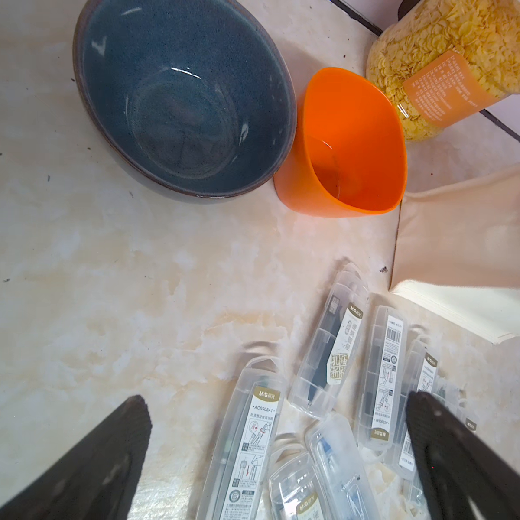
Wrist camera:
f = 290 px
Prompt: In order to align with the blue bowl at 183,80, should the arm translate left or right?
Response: left

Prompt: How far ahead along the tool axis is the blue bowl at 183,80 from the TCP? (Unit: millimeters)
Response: 203

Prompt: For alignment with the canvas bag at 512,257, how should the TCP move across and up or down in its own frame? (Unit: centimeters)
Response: right 18.7; down 2.0

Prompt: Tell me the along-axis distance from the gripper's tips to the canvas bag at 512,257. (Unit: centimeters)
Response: 14.0

